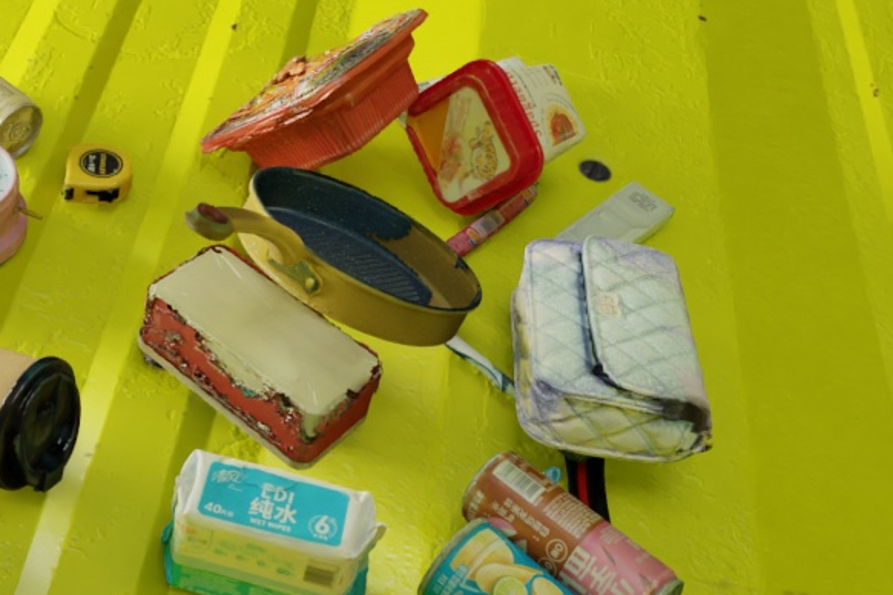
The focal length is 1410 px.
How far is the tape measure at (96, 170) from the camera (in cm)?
115.7
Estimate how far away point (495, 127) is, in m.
1.162
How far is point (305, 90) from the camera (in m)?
1.156
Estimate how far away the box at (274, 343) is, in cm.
100.2
